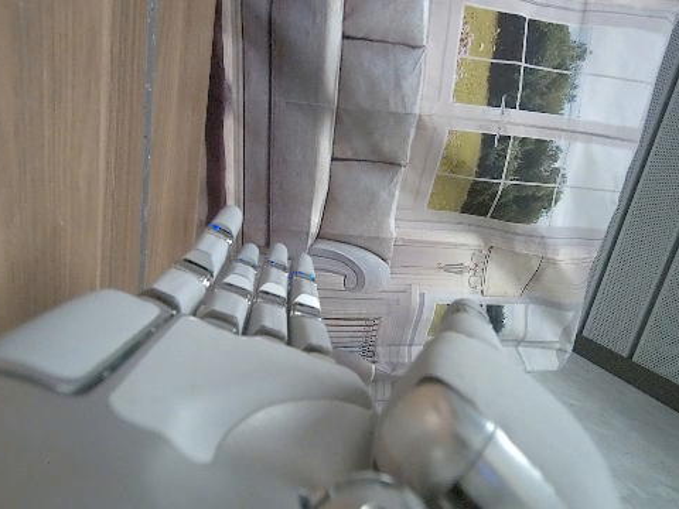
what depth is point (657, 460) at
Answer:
About 79.7 centimetres.
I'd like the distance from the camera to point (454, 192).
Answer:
Around 64.8 centimetres.
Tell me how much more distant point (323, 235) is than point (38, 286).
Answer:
Something like 45.2 centimetres.
